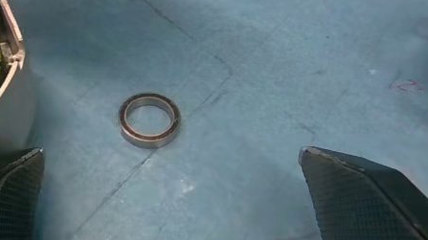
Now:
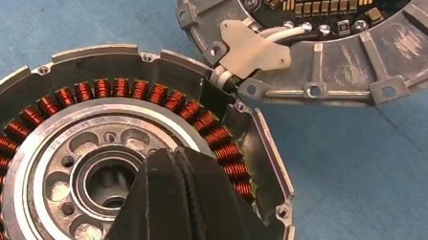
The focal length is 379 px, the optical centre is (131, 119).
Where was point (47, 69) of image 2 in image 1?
out of view
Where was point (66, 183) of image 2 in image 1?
out of view
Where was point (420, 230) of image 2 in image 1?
[180, 97]
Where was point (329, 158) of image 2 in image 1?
[107, 53]
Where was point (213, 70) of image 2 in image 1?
out of view
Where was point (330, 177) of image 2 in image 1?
[106, 68]
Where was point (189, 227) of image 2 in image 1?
on the gripper
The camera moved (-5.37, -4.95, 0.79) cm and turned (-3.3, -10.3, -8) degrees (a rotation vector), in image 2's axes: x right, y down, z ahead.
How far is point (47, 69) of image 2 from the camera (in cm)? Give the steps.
In image 1: out of view, so can't triangulate
Estimated depth ≈ 12.3 cm
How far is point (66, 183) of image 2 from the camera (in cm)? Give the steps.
In image 1: out of view, so can't triangulate
Estimated depth ≈ 11.2 cm
